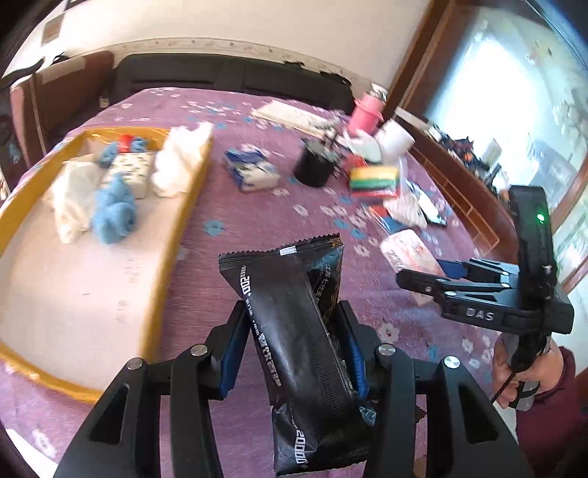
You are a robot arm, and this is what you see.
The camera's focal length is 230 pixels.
**how far is the black pouch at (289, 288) from the camera along each axis (x forward, y left, z up)? give three numbers in centimeters.**
10.3, 0.2, -1.9

